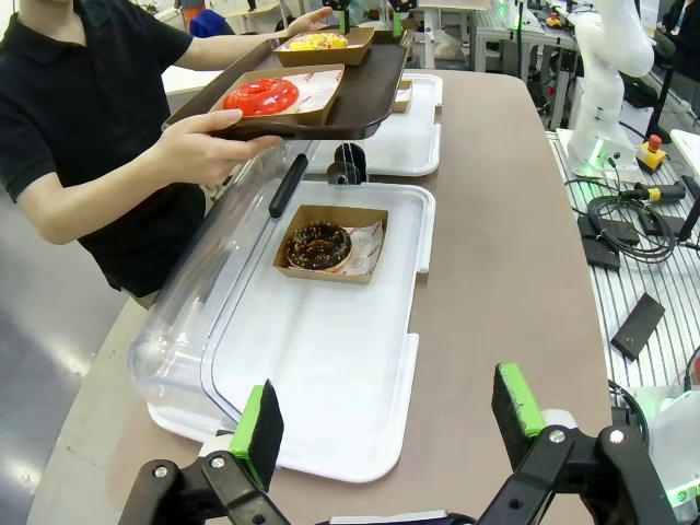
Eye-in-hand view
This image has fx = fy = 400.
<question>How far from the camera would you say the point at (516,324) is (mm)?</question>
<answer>I'd say 478 millimeters.</answer>
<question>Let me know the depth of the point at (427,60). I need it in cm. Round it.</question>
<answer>Roughly 213 centimeters from the viewpoint.</answer>
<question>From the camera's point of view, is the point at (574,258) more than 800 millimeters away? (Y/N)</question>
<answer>N</answer>
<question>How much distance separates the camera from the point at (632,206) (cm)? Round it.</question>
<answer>Somewhere near 78 centimeters.</answer>
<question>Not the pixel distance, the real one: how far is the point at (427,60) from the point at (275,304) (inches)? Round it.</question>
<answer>About 84 inches apart.</answer>
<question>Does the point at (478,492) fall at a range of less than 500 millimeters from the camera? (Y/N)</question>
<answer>Y</answer>
